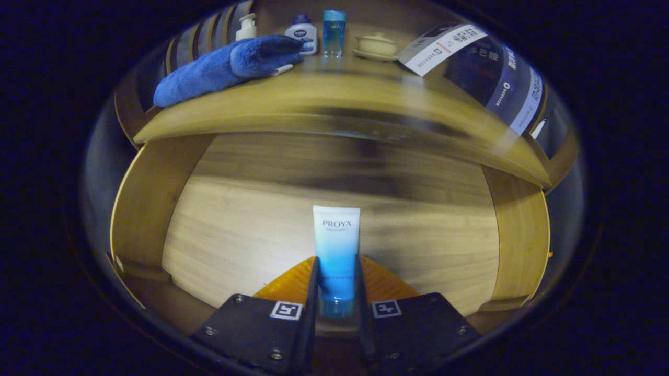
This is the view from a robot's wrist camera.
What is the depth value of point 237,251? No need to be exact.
14 cm
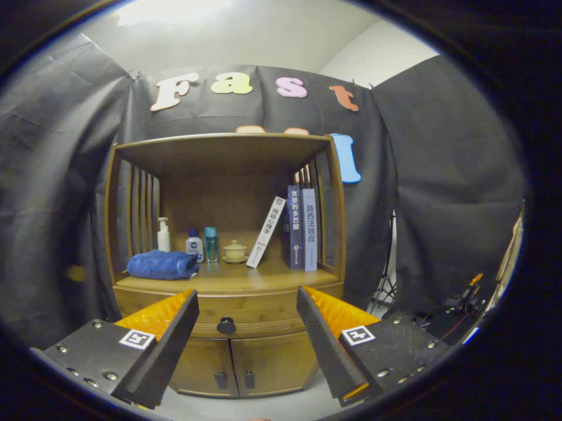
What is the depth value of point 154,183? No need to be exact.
60 cm
